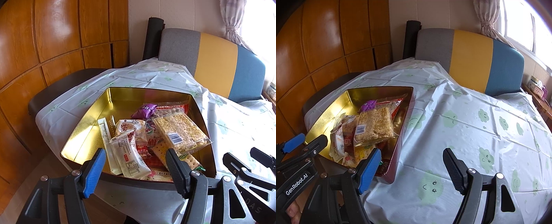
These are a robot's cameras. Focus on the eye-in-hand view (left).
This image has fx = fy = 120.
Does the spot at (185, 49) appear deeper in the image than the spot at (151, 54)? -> No
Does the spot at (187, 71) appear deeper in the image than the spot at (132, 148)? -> Yes
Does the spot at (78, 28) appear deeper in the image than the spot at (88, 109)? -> Yes
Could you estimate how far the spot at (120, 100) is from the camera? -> 15.4 in
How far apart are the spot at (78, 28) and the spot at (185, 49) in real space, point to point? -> 36.5 in
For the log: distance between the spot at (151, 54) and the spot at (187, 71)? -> 19.2 in
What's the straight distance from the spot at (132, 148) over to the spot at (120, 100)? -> 9.1 in
